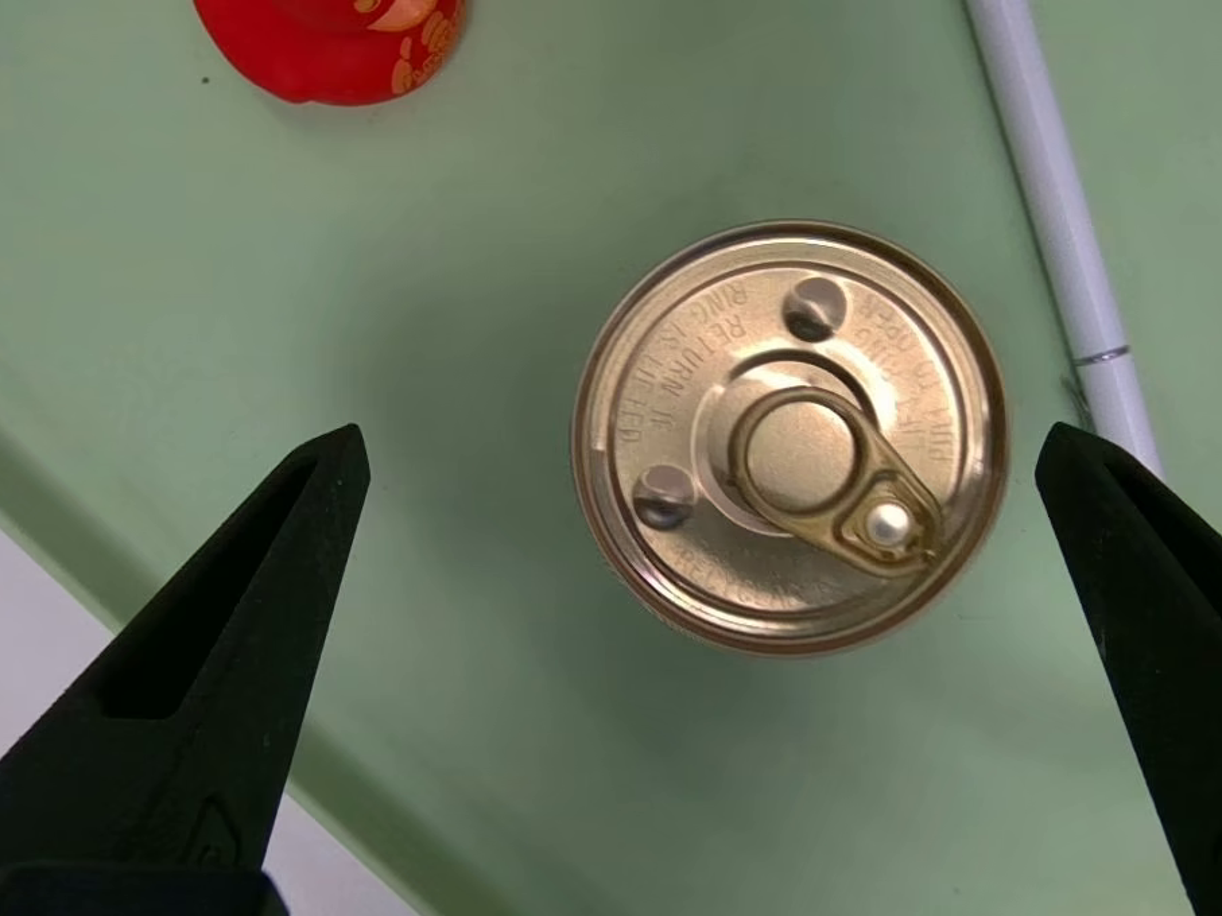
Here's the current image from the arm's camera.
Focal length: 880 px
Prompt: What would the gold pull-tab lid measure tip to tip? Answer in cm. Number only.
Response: 3.5

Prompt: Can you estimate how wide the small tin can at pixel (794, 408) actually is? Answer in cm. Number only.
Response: 6.8

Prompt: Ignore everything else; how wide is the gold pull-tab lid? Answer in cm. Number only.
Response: 2.1

